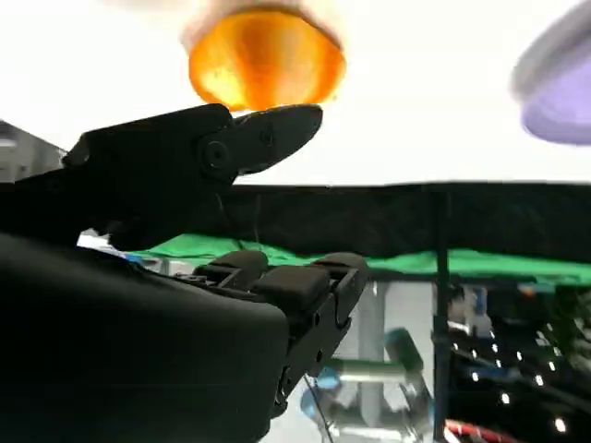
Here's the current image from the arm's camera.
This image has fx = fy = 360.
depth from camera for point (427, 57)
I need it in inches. 9.8 in, roughly.
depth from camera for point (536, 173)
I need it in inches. 19.0 in, roughly.
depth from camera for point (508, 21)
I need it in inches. 8.3 in, roughly.
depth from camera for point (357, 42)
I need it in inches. 9.3 in, roughly.
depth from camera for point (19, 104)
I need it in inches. 13.5 in, roughly.
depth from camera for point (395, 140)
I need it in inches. 15.7 in, roughly.
